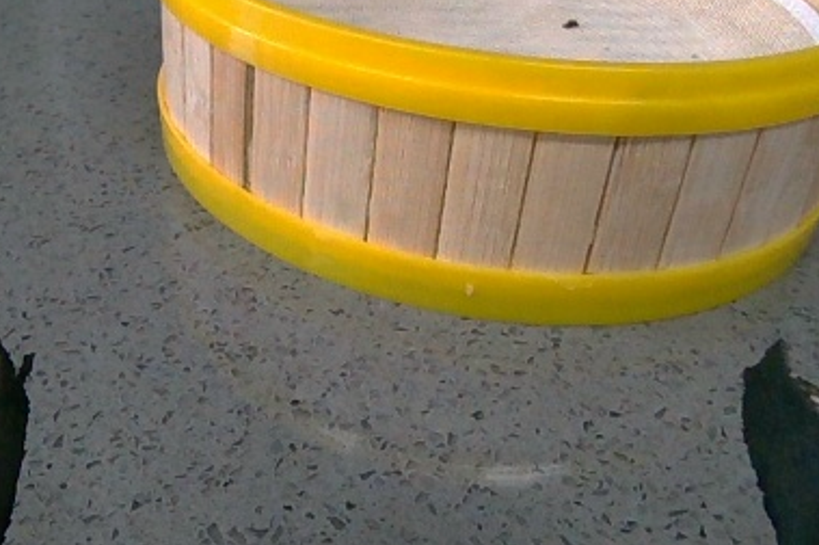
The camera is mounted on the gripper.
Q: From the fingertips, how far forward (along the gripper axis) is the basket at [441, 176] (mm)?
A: 96 millimetres
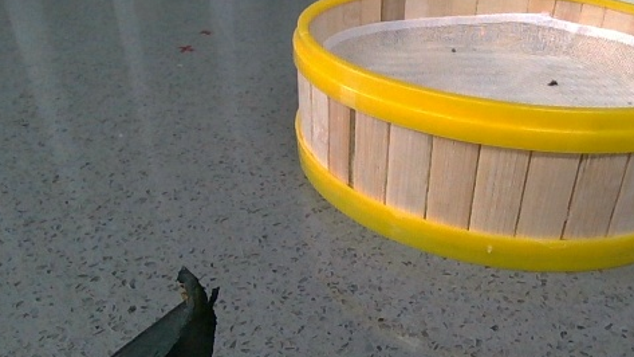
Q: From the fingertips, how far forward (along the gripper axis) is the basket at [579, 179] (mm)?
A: 90 millimetres
